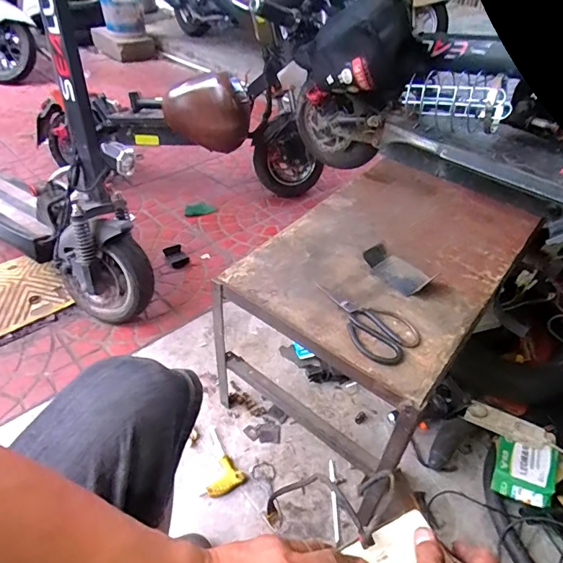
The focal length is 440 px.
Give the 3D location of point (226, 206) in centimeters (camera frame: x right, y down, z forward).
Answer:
(-19.5, -26.6, 154.7)

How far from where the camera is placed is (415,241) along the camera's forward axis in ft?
2.511

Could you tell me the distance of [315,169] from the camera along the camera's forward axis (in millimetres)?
1530

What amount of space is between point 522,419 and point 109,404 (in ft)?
2.753

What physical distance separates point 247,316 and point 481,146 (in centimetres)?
64.8

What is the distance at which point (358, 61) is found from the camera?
33.38 inches

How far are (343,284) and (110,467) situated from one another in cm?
41.0

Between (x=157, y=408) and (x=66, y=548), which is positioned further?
(x=157, y=408)

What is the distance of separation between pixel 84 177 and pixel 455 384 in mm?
931

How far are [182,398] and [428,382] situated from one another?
308mm

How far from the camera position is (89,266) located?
0.974 meters

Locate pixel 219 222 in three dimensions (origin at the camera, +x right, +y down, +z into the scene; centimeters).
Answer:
(-20.3, -19.1, 142.2)

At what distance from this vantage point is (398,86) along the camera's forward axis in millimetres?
907

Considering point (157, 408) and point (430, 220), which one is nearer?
point (157, 408)

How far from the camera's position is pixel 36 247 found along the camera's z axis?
3.373 feet

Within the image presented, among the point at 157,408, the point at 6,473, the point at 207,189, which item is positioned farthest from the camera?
the point at 207,189

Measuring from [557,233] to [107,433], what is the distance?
776 mm

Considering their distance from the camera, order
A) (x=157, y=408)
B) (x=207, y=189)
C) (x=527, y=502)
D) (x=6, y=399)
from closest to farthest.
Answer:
1. (x=157, y=408)
2. (x=527, y=502)
3. (x=6, y=399)
4. (x=207, y=189)

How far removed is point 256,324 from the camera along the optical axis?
108.1 centimetres

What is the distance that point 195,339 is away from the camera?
103.3 cm

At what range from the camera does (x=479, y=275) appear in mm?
716

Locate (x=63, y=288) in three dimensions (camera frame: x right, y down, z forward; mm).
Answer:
(-559, 18, 1125)

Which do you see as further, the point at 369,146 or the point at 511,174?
the point at 369,146
